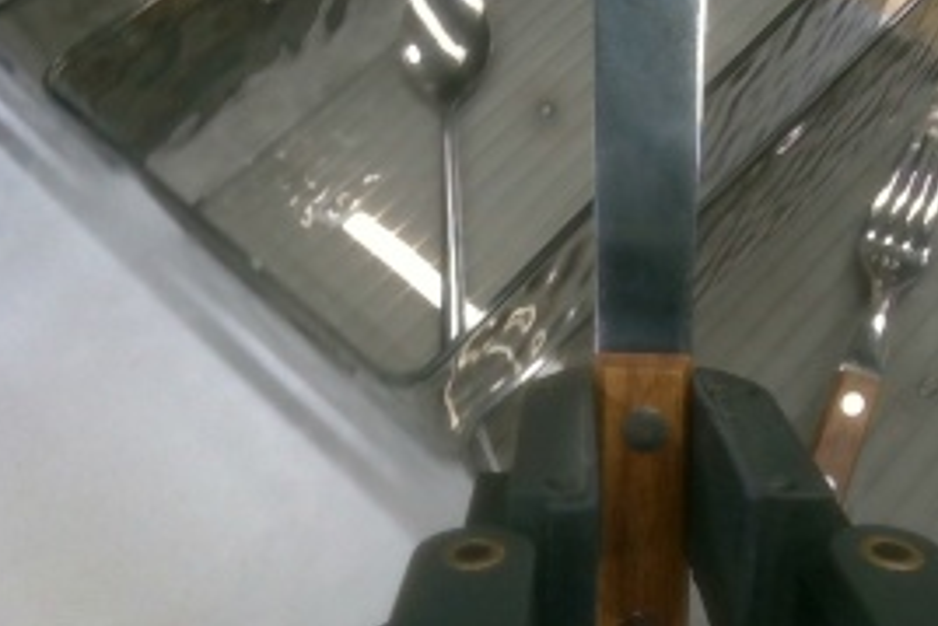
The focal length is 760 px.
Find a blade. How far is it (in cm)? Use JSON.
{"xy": [642, 316], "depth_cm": 8.7}
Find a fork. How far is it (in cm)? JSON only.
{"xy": [904, 204], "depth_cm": 28.1}
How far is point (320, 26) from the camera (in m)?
0.288
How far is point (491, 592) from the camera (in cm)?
6.1
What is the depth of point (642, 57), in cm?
8.4
